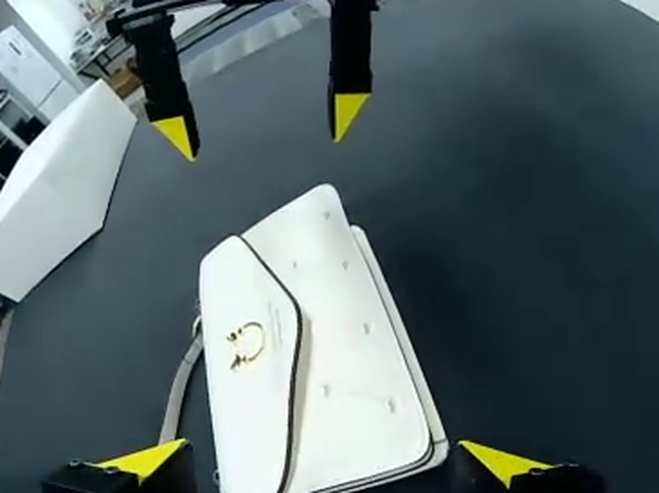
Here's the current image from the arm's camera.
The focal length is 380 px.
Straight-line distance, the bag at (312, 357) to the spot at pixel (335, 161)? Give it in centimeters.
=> approx. 23.9 cm
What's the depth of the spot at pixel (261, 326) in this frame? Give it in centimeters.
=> approx. 23.7 cm
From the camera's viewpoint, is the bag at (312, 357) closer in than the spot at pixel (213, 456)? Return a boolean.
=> true
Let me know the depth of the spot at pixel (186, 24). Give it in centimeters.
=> approx. 128.2 cm
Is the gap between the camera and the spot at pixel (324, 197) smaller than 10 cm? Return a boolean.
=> false
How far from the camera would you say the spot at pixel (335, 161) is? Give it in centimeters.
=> approx. 39.5 cm
